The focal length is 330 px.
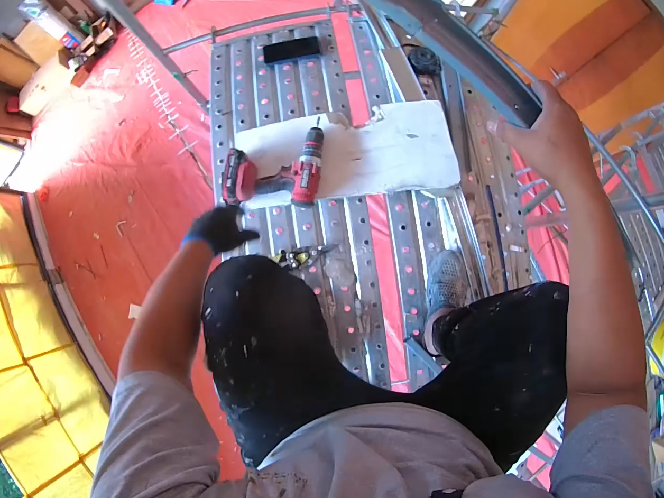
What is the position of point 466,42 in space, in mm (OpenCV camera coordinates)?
(143, -228, 277)

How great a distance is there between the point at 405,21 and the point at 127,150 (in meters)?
3.518

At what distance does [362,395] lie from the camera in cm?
41.3

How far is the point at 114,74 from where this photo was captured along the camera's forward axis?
2.840 m

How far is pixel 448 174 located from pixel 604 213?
20.40 inches

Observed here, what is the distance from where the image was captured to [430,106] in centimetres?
73.4

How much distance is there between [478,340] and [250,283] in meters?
0.333

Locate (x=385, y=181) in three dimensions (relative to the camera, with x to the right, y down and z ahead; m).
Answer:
(0.125, -0.159, 0.740)

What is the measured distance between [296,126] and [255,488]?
75.1 cm

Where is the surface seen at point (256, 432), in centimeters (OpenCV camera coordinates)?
(-9.7, 23.1, 35.7)

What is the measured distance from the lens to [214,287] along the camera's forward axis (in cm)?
36.0

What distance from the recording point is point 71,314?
2712mm

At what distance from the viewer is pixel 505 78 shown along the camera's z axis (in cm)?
28.4

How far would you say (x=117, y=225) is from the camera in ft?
9.529

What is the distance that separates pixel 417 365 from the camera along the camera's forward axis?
75.6cm

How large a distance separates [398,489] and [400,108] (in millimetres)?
775

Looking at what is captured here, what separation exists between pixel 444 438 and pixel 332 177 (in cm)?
61.7

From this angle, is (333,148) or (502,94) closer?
(502,94)

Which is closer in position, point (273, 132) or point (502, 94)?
point (502, 94)

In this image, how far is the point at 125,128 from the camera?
2.879 meters
